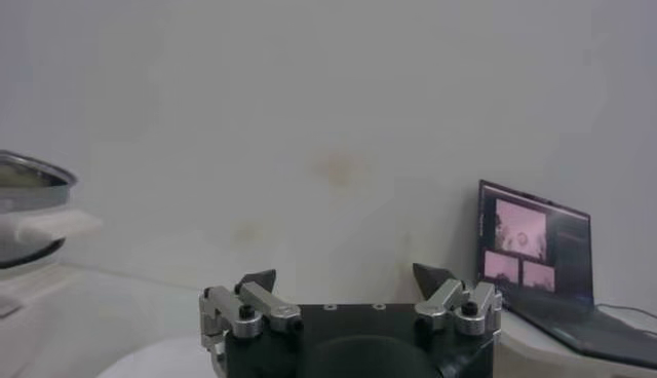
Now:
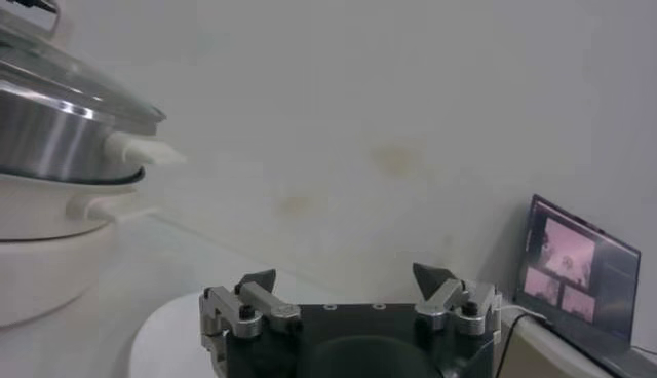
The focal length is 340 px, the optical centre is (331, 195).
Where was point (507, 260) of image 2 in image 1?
[468, 246]
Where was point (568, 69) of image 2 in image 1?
[489, 55]
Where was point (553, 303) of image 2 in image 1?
[515, 281]
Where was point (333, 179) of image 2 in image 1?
[281, 200]
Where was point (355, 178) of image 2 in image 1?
[303, 195]
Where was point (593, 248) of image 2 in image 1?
[545, 219]
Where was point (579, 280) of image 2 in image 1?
[536, 254]
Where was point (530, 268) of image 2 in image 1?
[487, 252]
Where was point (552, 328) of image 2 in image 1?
[512, 308]
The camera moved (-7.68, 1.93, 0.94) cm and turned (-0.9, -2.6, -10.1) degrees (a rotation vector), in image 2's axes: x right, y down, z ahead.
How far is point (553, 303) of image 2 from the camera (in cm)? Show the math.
In image 1: (515, 281)
Lens distortion: small
Corrected for the turn = (515, 281) rotated by (0.9, 2.6, 10.1) degrees = (516, 310)
Parallax in x = 516 - 553 = -37 px
Pixels from centre = 516 - 331 = 185 px
Depth = (focal length * move right - pixels from centre * move ahead) / parallax = (340 * (-7.68) - 185 * 0.94) / (-37) = (-2611.2 - 173.9) / (-37) = -2785.1 / (-37) = 75.3 cm
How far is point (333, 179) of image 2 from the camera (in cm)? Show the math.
In image 1: (281, 200)
Lens distortion: small
Corrected for the turn = (281, 200) rotated by (0.9, 2.6, 10.1) degrees = (297, 187)
Parallax in x = 297 - 333 = -36 px
Pixels from centre = 297 - 331 = -34 px
Depth = (focal length * move right - pixels from centre * move ahead) / parallax = (340 * (-7.68) - (-34) * 0.94) / (-36) = (-2611.2 - (-31.96)) / (-36) = -2579.24 / (-36) = 71.6 cm
